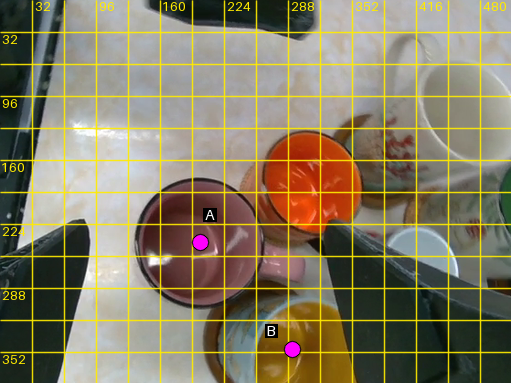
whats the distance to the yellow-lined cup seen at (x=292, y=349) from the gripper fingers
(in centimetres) 22.9 centimeters
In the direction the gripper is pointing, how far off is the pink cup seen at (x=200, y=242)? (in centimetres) 11.4 centimeters
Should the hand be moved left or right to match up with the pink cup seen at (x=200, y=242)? Left
